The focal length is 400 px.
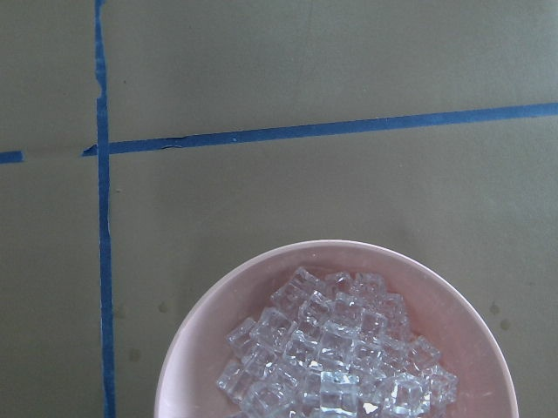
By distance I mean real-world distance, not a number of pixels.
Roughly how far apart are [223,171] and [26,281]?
193mm

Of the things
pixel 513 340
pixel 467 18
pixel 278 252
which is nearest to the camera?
pixel 278 252

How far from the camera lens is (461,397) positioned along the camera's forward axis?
267 millimetres

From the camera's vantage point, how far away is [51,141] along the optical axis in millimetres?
353

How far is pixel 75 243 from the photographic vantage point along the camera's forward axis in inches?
13.52

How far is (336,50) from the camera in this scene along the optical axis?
34.7 cm

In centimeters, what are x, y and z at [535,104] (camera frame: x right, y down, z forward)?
(21.3, -8.7, 33.5)

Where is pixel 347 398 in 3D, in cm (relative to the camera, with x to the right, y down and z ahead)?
(4.5, 12.8, 27.0)

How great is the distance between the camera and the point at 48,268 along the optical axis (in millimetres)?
343

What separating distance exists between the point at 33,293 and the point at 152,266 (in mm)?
105

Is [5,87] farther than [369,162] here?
Yes

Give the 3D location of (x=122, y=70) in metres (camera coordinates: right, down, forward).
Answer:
(-0.139, -0.121, 0.355)

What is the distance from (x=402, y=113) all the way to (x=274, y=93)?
11.0cm

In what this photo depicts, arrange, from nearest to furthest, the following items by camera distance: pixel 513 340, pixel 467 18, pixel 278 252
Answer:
pixel 278 252 → pixel 513 340 → pixel 467 18

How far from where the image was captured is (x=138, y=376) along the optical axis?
0.33 m

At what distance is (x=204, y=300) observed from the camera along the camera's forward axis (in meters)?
0.23

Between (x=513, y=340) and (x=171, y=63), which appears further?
(x=171, y=63)

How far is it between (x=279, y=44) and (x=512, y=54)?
0.647 ft

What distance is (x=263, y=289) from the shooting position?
288 mm

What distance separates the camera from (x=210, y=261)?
1.103ft

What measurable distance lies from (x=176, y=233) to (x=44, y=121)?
15.6 centimetres

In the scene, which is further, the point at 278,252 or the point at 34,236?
the point at 34,236

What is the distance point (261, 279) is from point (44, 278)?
0.20 meters
